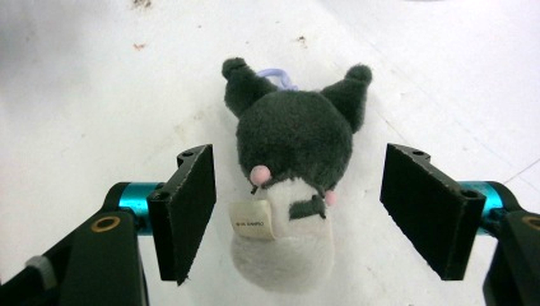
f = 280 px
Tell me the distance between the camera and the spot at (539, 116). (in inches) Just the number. 6.9
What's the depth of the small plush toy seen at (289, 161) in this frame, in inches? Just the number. 5.0
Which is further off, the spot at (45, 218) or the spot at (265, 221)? spot at (45, 218)
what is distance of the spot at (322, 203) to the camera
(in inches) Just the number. 4.8
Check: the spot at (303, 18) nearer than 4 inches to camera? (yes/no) no
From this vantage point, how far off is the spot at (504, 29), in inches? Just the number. 7.9
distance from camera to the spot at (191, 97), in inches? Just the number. 8.1
